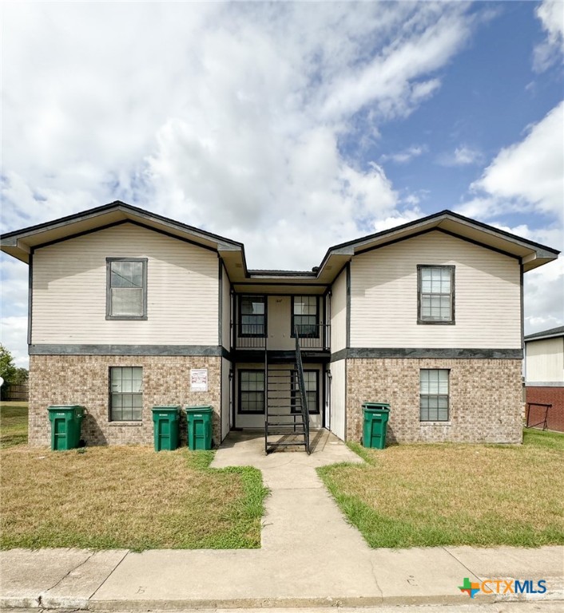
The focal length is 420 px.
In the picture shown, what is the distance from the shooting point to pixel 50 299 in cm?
1200

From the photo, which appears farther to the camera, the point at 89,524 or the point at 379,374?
the point at 379,374

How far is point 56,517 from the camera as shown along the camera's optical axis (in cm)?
626

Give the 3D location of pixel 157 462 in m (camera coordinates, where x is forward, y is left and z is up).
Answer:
(9.80, 2.88, -3.62)

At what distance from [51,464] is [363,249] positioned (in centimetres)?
971

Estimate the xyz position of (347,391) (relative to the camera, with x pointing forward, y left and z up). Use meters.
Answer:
(12.06, -1.88, -2.43)

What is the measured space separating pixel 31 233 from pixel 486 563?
12178mm

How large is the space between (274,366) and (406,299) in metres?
5.82

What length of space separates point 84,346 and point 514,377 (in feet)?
41.0

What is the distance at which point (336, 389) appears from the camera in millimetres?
13758

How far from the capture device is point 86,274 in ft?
39.7

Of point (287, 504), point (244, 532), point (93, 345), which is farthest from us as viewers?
point (93, 345)

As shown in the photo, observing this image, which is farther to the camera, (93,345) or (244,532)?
(93,345)

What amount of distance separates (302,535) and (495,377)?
9.12 meters

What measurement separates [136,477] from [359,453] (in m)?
5.37

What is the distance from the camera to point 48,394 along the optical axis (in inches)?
463

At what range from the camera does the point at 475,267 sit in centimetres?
1279

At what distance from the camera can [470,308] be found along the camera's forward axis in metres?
12.7

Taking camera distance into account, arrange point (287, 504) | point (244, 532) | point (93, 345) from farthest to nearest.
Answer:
point (93, 345), point (287, 504), point (244, 532)

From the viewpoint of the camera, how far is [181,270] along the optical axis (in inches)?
479

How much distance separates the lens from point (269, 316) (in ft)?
53.3

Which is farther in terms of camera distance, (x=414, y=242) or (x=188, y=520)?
(x=414, y=242)

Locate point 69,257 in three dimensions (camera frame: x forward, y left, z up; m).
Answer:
(12.12, 6.10, 1.41)
